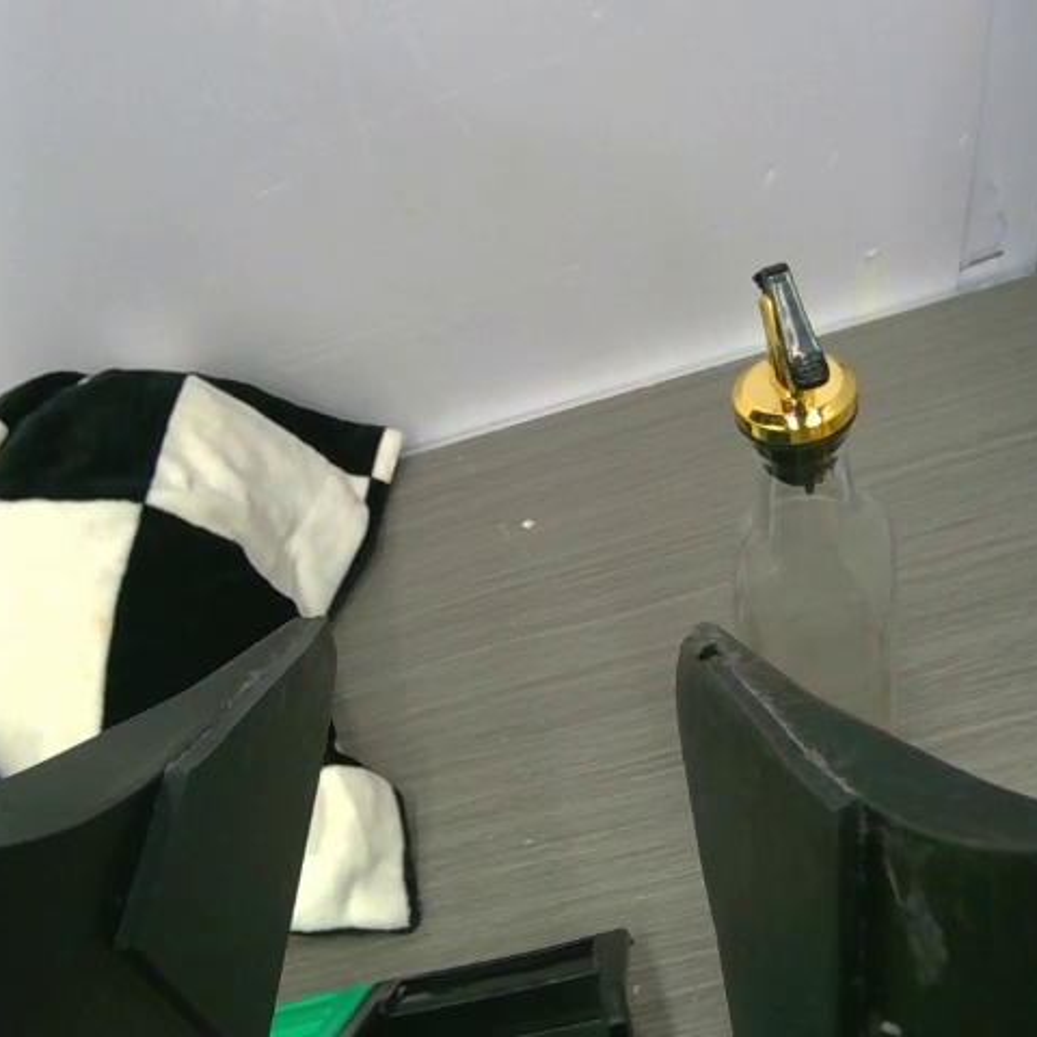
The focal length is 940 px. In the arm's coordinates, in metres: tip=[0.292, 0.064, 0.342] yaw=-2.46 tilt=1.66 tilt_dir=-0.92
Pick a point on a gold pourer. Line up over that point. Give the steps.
Gold pourer: pixel (798, 387)
Going straight down, the gripper lands: below the picture
Offset right in the picture ≈ 0.066 m
Offset up in the picture ≈ 0.114 m
Picture right, in the arm's axes = (cos(yaw), sin(yaw)) = (cos(-2.46), sin(-2.46)) = (-0.777, -0.630)
Picture up, in the arm's axes = (-sin(yaw), cos(yaw)) = (0.630, -0.777)
Move = offset right × picture right + offset up × picture up = 0.066 × (-0.777, -0.630) + 0.114 × (0.630, -0.777) = (0.021, -0.130) m
Target = tip + move = (0.292, 0.064) + (0.021, -0.130) = (0.313, -0.066) m
Distance to move = √(0.021² + (-0.130)²) = 0.132 m
Lined up before moving (within 0.02 m)? 0.132 ≥ 0.02, so no
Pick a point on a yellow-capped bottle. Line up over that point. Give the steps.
Yellow-capped bottle: pixel (815, 556)
Going straight down, the gripper lands: below the picture
Offset right in the picture ≈ 0.064 m
Offset up in the picture ≈ 0.111 m
Picture right, in the arm's axes = (cos(yaw), sin(yaw)) = (cos(-2.46), sin(-2.46)) = (-0.777, -0.630)
Picture up, in the arm's axes = (-sin(yaw), cos(yaw)) = (0.630, -0.777)
Move = offset right × picture right + offset up × picture up = 0.064 × (-0.777, -0.630) + 0.111 × (0.630, -0.777) = (0.020, -0.127) m
Target = tip + move = (0.292, 0.064) + (0.020, -0.127) = (0.312, -0.063) m
Distance to move = √(0.020² + (-0.127)²) = 0.129 m
Lined up before moving (within 0.02 m)? 0.129 ≥ 0.02, so no
